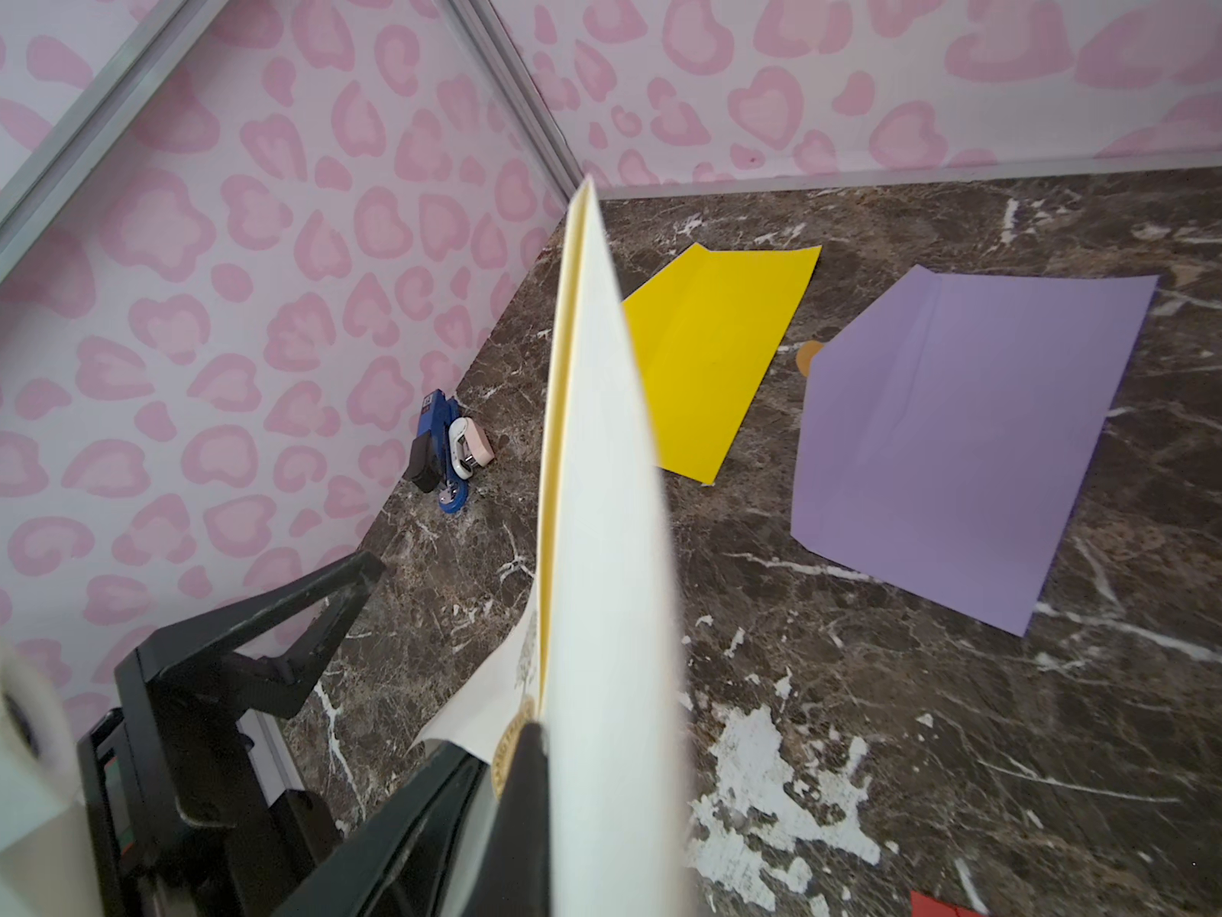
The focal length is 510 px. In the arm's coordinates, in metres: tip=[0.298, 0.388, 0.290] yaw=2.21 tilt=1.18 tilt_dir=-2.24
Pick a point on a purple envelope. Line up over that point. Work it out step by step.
Purple envelope: at (960, 390)
Going straight down, the gripper lands at: (817, 831)
Gap right in the image: about 0.154 m
Gap up in the image: about 0.222 m
Image right, in the arm's axes = (cos(yaw), sin(yaw)) = (cos(2.21), sin(2.21)) = (-0.597, 0.803)
Image up, in the arm's axes = (-sin(yaw), cos(yaw)) = (-0.803, -0.597)
Move = gap right * image right + gap up * image up = 0.154 * (-0.597, 0.803) + 0.222 * (-0.803, -0.597) = (-0.270, -0.009) m
Target = tip + move = (0.298, 0.388) + (-0.270, -0.009) = (0.028, 0.379) m
Distance to move = sqrt((-0.270)^2 + (-0.009)^2) = 0.270 m
Lined up before the move (within 0.02 m)? 0.270 >= 0.02, so no
